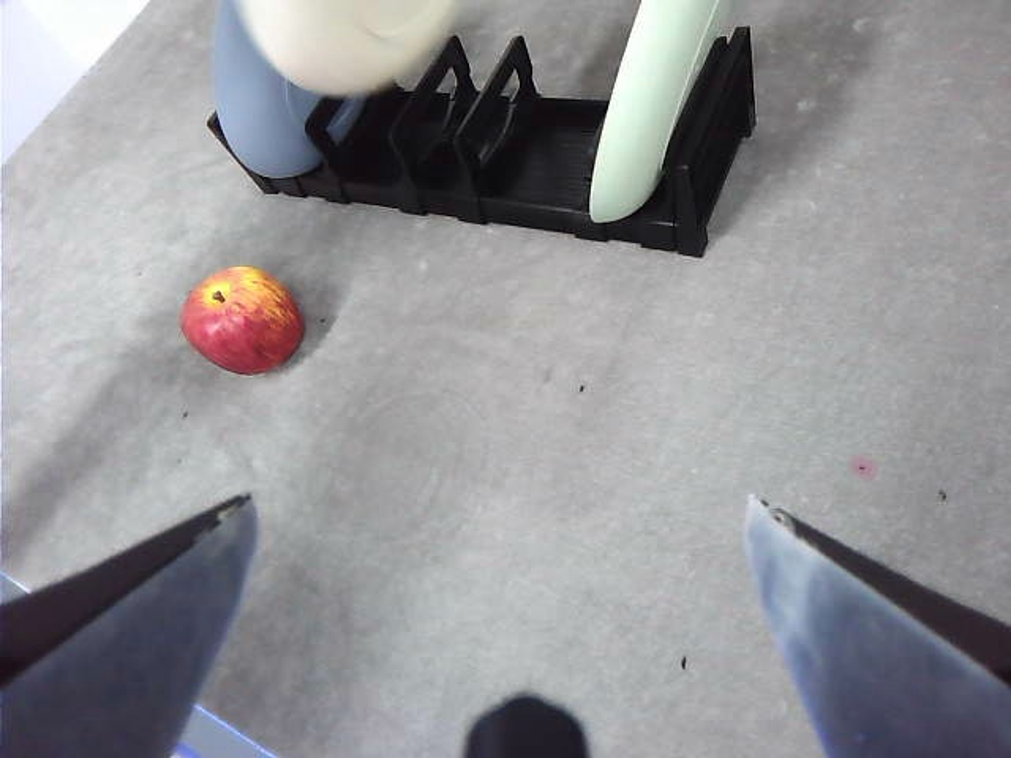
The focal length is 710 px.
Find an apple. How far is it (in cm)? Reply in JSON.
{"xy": [240, 319], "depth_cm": 47.3}
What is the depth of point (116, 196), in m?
0.701
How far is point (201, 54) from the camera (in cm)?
78.9
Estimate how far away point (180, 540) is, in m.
0.088
